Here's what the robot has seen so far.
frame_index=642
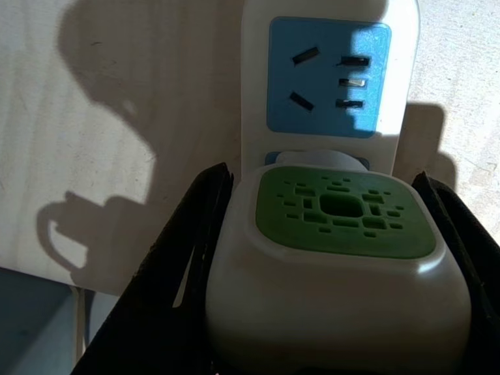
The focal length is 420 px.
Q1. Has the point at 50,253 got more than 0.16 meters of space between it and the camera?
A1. yep

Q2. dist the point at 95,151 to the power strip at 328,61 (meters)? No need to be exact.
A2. ~0.12 meters

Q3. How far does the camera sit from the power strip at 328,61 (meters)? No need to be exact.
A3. ~0.12 meters

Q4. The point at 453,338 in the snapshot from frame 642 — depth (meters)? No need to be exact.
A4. ~0.07 meters

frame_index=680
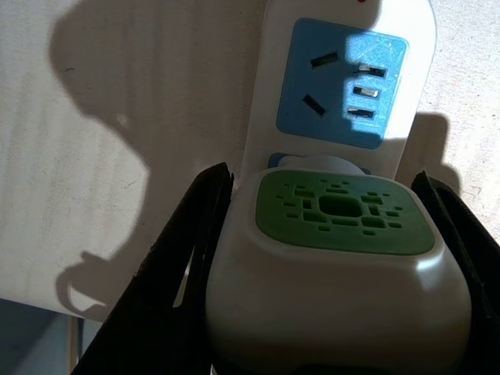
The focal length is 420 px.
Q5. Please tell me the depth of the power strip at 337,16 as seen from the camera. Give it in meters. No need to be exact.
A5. ~0.12 meters

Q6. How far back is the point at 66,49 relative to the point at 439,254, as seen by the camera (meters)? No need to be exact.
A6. ~0.09 meters

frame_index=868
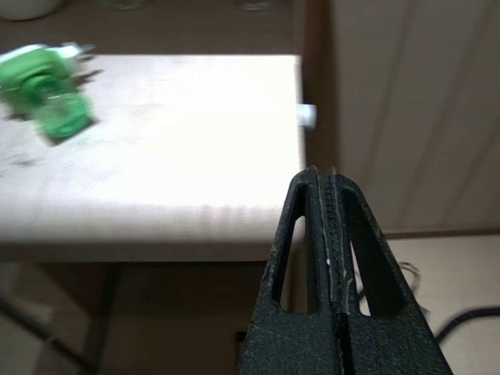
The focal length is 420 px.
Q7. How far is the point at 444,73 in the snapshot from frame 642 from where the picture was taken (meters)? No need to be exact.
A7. ~0.16 meters

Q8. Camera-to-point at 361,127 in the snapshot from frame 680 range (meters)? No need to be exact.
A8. ~0.13 meters

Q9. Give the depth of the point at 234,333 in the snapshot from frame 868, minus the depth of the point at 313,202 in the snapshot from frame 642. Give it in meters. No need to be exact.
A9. 0.90 meters

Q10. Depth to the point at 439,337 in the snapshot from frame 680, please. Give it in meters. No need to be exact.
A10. ~0.07 meters

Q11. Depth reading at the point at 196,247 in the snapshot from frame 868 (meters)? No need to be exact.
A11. ~0.38 meters

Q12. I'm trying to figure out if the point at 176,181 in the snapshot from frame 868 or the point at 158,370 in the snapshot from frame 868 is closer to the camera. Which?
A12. the point at 176,181 in the snapshot from frame 868

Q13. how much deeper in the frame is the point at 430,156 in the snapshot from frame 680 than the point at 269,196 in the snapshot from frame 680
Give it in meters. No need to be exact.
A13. ~0.07 meters

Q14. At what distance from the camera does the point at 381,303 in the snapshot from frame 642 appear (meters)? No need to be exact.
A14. ~0.07 meters

